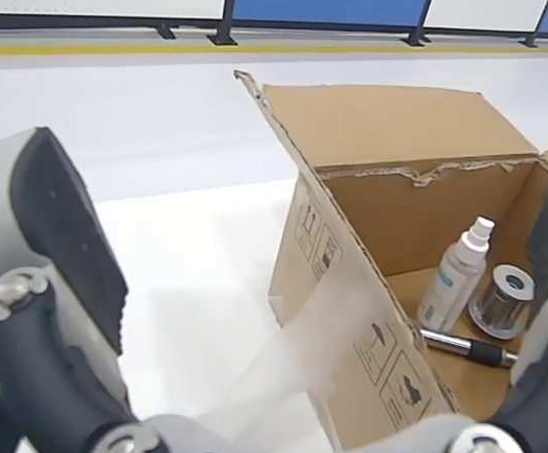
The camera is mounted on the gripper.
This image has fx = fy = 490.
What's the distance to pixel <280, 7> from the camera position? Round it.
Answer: 9 feet
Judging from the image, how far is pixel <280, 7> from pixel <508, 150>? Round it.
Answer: 8 feet
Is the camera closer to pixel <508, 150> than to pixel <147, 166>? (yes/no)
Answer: yes
